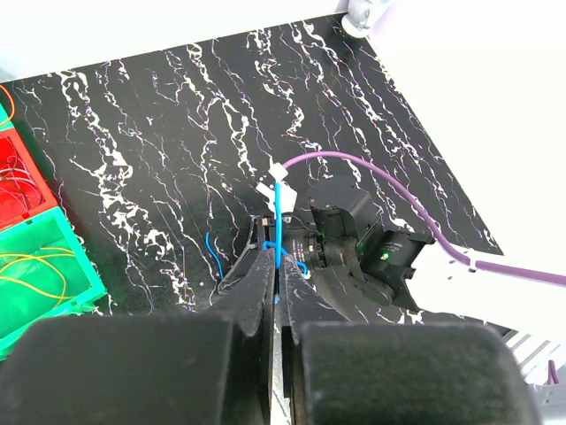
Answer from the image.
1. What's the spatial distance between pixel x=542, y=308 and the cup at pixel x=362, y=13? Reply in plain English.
Roughly 65.7 centimeters in a straight line.
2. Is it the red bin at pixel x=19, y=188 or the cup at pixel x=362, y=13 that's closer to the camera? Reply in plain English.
The red bin is closer.
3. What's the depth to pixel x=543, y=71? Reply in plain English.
Looks like 54.2 centimeters.
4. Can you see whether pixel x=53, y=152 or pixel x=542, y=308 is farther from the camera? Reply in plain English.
Looks like pixel x=53, y=152.
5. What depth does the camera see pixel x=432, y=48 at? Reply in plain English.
Depth: 68.6 centimeters.
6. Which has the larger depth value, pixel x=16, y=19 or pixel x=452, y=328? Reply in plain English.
Pixel x=16, y=19 is the farther one.
